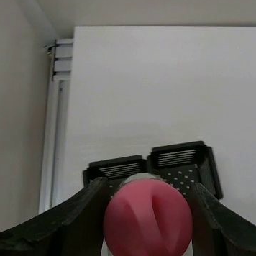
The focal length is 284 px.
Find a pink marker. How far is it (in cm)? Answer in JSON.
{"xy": [147, 227], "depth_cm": 11.7}
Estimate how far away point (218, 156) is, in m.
0.468
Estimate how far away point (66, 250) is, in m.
0.083
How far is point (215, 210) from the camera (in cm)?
10.0
